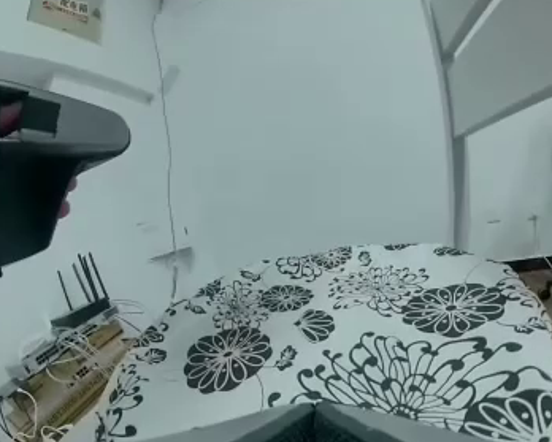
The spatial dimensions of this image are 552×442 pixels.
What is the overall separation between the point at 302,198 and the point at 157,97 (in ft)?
3.531

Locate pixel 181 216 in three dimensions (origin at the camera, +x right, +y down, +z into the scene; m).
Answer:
(-0.563, -0.043, 1.465)

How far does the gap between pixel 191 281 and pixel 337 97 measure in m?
1.279

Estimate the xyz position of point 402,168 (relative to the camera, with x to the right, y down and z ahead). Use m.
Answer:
(0.618, -0.290, 1.146)

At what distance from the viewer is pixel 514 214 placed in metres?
0.954

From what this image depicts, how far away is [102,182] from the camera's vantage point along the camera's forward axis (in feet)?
3.468

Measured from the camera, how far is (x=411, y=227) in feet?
3.778

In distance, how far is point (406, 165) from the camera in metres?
1.136

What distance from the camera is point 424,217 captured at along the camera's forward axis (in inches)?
44.38

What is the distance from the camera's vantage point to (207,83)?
1.414 m

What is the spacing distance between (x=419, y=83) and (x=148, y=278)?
1.670 metres

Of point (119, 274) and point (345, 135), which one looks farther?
point (345, 135)

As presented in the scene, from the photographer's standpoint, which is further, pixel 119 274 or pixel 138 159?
pixel 138 159

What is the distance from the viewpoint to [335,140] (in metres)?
1.234

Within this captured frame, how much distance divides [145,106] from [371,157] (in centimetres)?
129.0

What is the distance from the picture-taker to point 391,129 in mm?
1146
